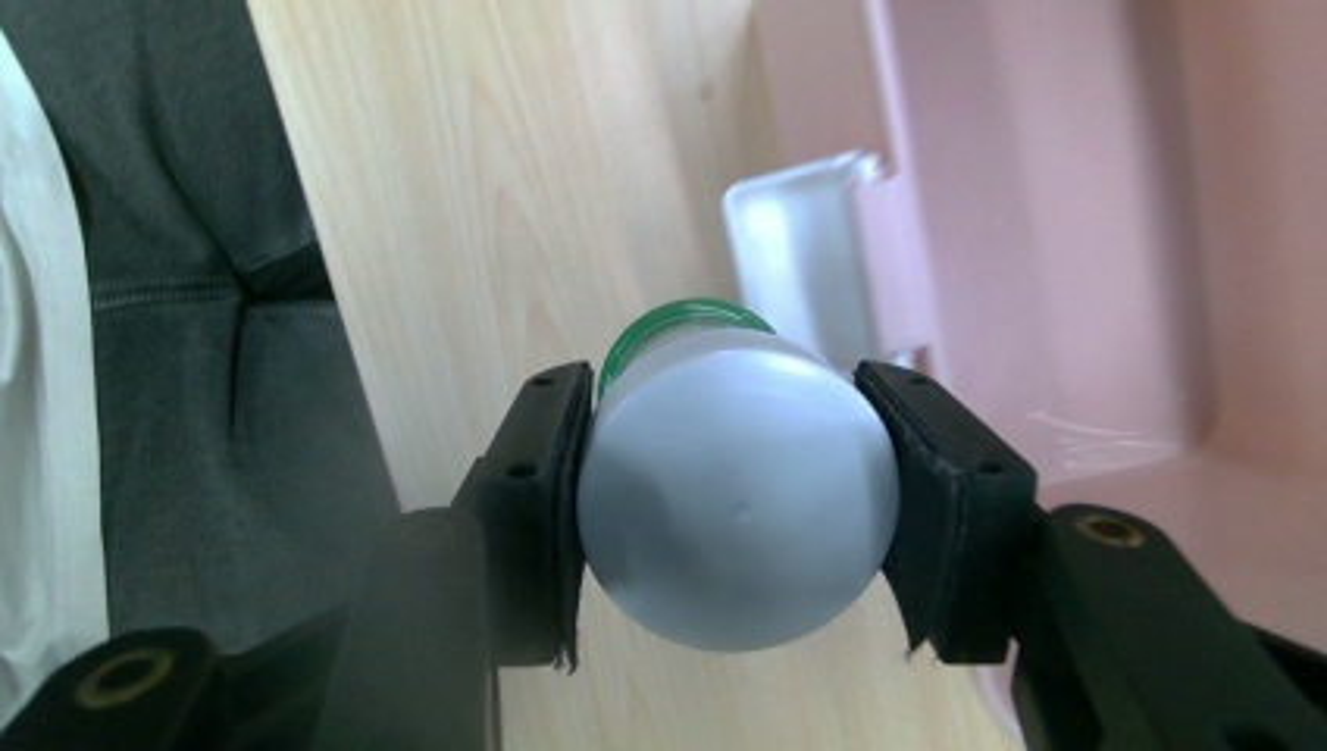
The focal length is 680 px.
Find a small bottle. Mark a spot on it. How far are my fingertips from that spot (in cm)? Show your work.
Where the fingertips would meet: at (716, 414), depth ≈ 11.2 cm
Small bottle: at (740, 492), depth ≈ 8.0 cm
Forward = object depth − fingertip depth = 8.0 − 11.2 = -3.2 cm
Right of the fingertips ≈ 0.0 cm
Down from the fingertips ≈ 0.7 cm
Total distance = √(forward² + right² + down²) = √((-3.2)² + 0.0² + 0.7²) = 3.3 cm
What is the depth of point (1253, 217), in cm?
23.4
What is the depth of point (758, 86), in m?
0.24
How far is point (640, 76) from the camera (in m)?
0.24
